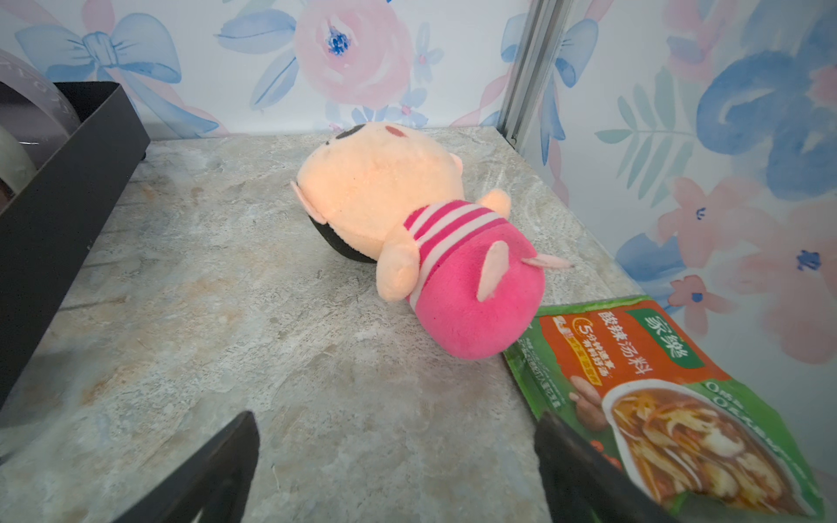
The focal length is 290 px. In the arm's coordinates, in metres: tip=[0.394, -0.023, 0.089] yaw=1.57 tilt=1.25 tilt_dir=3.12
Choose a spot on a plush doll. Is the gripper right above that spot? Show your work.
Plush doll: at (407, 225)
Where the gripper would land: (393, 485)
Offset right in the image ~ 0.004 m
Offset up in the image ~ 0.112 m
Image right, in the arm's axes = (cos(yaw), sin(yaw)) = (cos(1.57), sin(1.57)) = (0.001, 1.000)
Image up, in the arm's axes = (-sin(yaw), cos(yaw)) = (-1.000, 0.001)
Move = offset right * image right + offset up * image up = 0.004 * (0.001, 1.000) + 0.112 * (-1.000, 0.001) = (-0.112, 0.004) m
Goal = tip + move = (0.394, -0.023) + (-0.112, 0.004) = (0.282, -0.019) m
Length of the move = sqrt((-0.112)**2 + 0.004**2) = 0.112 m
Lined up (within 0.02 m)? 0.112 >= 0.02, so no
